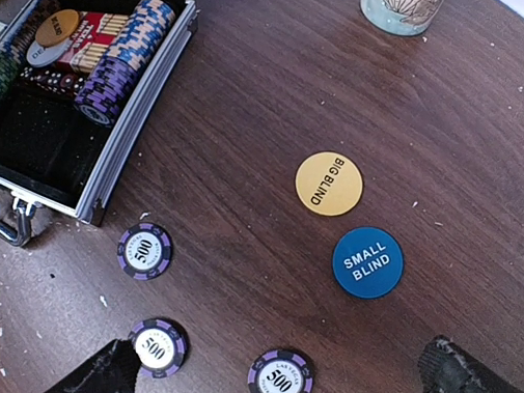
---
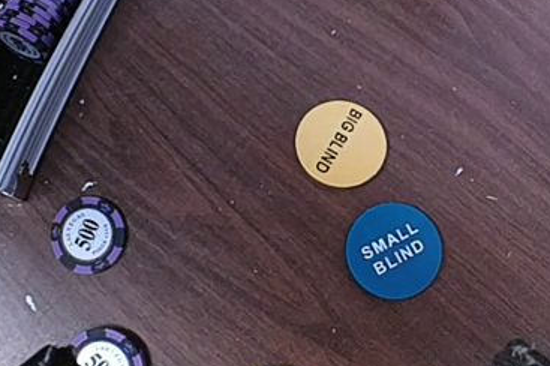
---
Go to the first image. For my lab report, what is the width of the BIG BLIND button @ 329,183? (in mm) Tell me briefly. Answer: Just about 48mm.
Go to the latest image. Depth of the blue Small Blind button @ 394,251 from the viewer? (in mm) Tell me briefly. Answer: Around 237mm.
